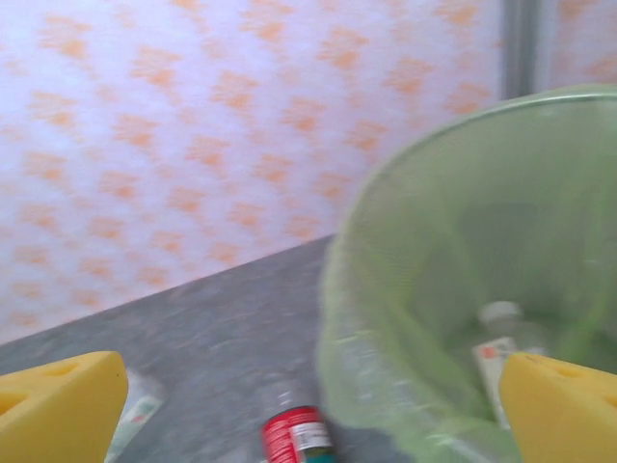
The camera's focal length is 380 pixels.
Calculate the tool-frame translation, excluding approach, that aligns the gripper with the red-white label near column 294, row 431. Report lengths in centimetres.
It's 1.9 cm left and 28.4 cm down in the gripper's frame.
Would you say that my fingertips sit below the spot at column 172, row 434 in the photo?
No.
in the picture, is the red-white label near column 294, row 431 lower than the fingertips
Yes.
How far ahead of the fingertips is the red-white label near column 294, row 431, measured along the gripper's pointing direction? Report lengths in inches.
It's 7.3 in.
